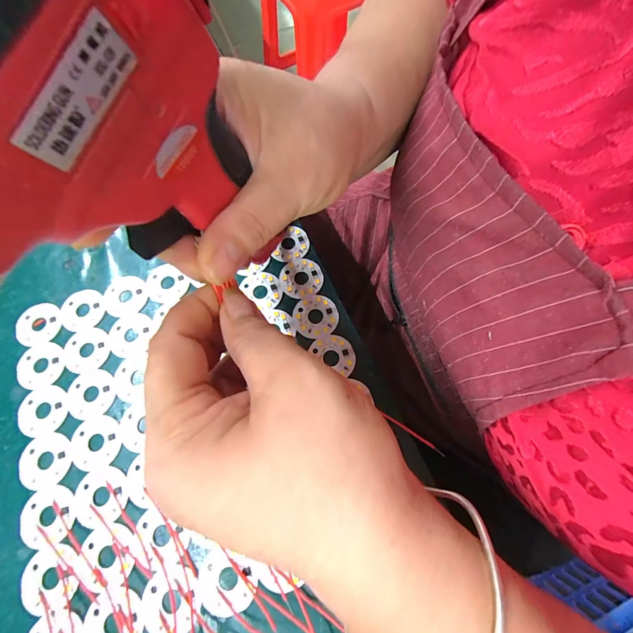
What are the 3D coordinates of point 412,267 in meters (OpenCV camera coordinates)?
(0.066, -0.034, 0.209)

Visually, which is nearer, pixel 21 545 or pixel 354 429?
pixel 354 429

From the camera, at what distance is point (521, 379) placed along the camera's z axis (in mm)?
148

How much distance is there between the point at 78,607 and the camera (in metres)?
0.162

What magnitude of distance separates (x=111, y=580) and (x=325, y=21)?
1191 mm

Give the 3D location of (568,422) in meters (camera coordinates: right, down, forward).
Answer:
(0.113, 0.048, 0.136)

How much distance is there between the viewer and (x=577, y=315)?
129 mm

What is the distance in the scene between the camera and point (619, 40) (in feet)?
0.376

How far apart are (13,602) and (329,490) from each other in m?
0.214

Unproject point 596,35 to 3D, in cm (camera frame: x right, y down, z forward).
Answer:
(11.0, -11.0, 11.9)

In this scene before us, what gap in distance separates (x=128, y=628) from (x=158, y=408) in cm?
15.1

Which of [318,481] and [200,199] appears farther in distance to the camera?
[200,199]

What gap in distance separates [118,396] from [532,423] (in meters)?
0.240

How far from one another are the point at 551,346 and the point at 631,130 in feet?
0.287

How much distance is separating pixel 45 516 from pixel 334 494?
0.650ft

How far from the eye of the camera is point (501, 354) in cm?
15.5

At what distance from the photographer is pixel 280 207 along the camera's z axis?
0.132m

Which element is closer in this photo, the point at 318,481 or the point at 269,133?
the point at 318,481

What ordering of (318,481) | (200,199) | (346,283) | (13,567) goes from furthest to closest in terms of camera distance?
1. (346,283)
2. (13,567)
3. (200,199)
4. (318,481)

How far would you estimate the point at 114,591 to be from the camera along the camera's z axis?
0.536ft

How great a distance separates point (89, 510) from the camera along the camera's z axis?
17.6 centimetres

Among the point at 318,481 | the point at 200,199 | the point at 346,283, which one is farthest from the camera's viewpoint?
the point at 346,283

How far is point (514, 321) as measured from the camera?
0.486ft
